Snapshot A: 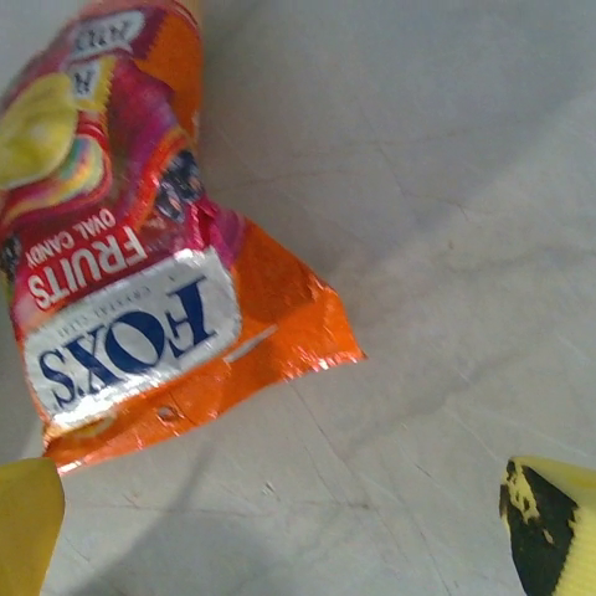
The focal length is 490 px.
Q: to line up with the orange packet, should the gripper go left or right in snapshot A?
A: left
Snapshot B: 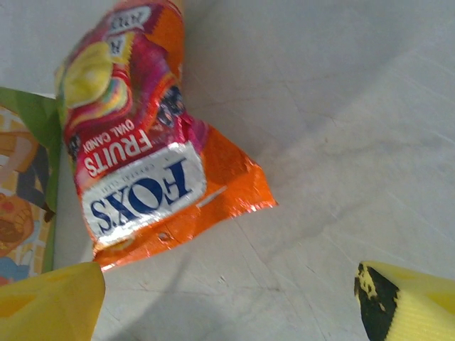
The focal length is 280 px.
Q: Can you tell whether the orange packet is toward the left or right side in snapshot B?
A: left
